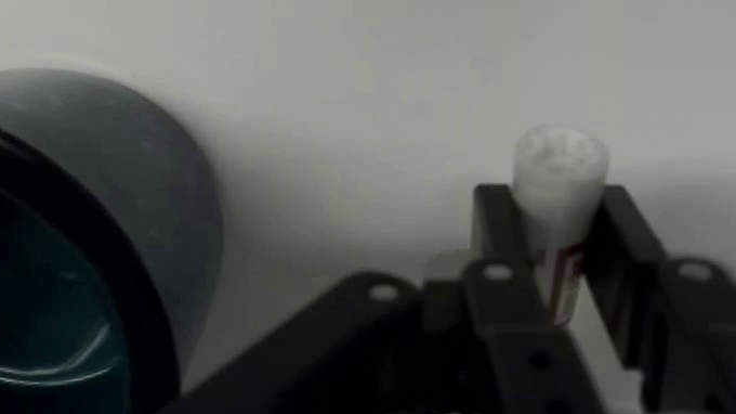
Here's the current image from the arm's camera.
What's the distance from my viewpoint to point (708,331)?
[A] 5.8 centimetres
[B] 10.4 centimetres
B
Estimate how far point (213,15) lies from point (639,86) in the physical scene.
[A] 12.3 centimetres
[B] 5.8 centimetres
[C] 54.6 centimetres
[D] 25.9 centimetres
A
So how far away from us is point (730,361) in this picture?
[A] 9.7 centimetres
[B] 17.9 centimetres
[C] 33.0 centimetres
A
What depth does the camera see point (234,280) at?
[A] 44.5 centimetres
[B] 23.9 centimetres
B
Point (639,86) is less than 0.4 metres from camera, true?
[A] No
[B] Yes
B
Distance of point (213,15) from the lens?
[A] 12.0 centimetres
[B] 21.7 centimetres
B
